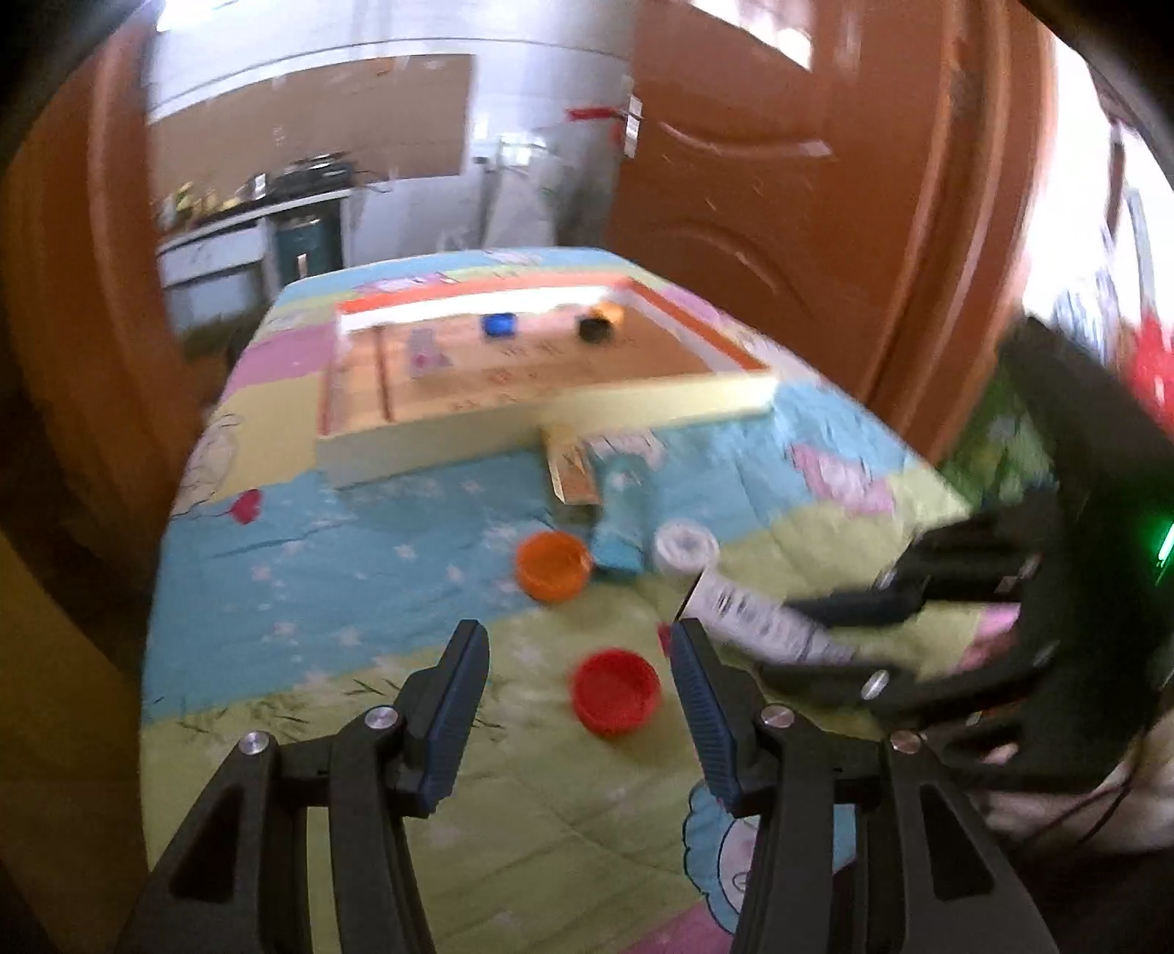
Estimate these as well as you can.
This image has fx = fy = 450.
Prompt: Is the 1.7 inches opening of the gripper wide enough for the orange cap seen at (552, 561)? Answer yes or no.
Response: Yes

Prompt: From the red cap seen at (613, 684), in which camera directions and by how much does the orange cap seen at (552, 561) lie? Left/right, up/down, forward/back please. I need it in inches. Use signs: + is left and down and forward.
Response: 0.9, -1.6, 1.3

